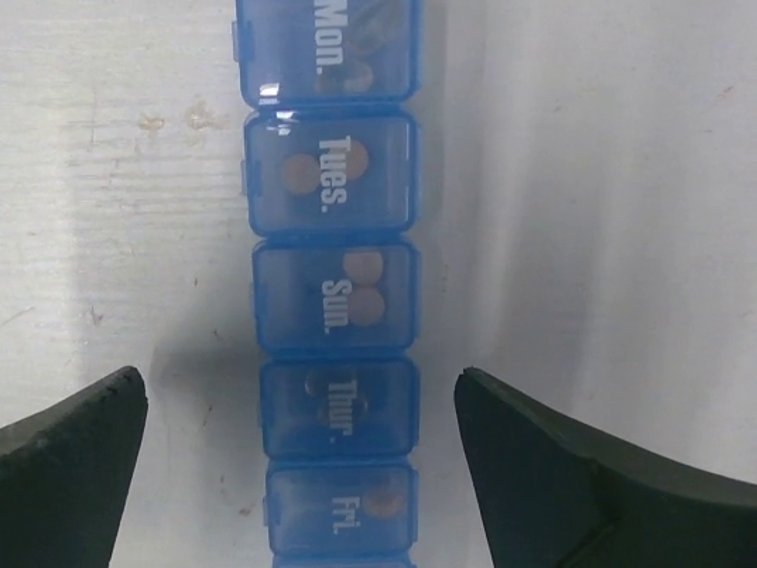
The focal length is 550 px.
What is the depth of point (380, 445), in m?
0.14
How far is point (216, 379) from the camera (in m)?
0.16
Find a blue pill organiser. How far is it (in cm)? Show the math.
Pixel: (319, 38)
Edge pixels: (235, 39), (420, 39)
Apparent size = 420 - 235 = 185 px
Real size ≈ 4.0 cm
Depth = focal length * real size / apparent size = 550 * 4.0 / 185 = 11.9 cm
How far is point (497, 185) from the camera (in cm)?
14.5
